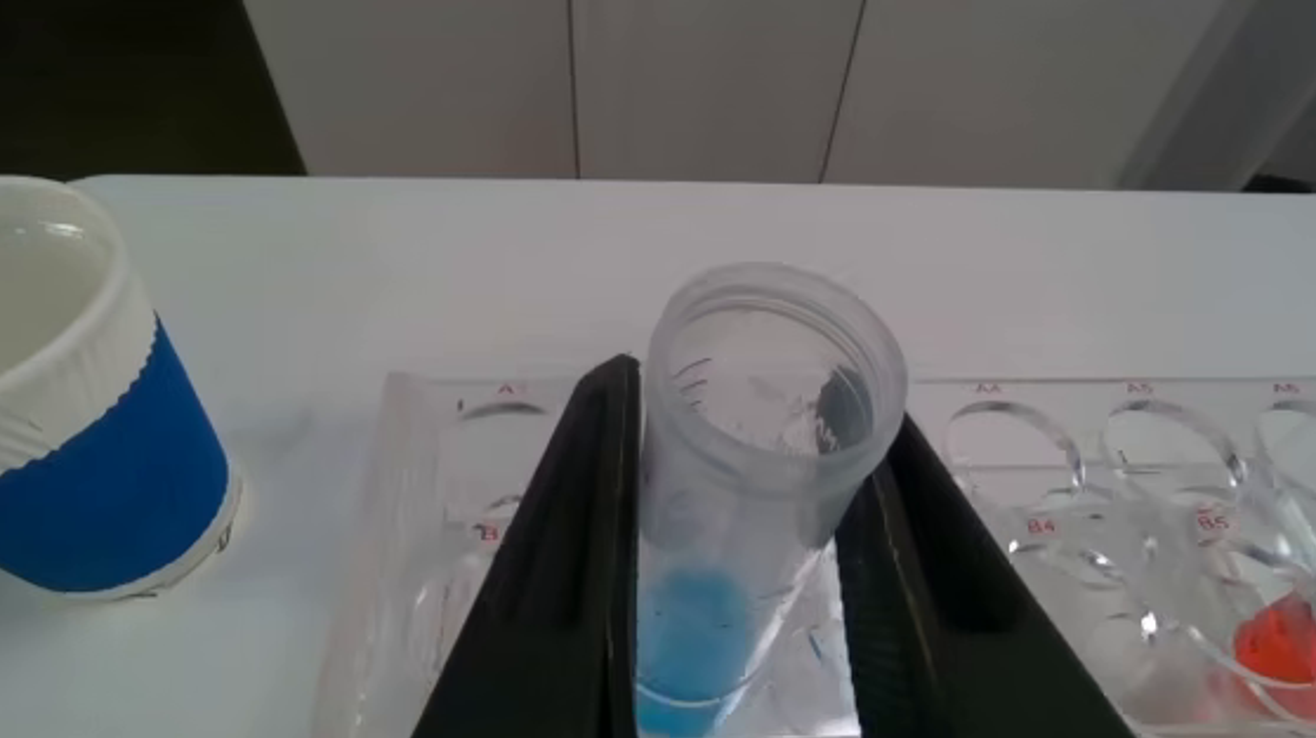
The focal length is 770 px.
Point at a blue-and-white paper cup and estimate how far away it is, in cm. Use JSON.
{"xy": [45, 385], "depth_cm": 15.1}
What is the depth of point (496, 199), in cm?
32.7
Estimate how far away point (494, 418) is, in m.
0.257
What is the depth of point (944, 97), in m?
1.004
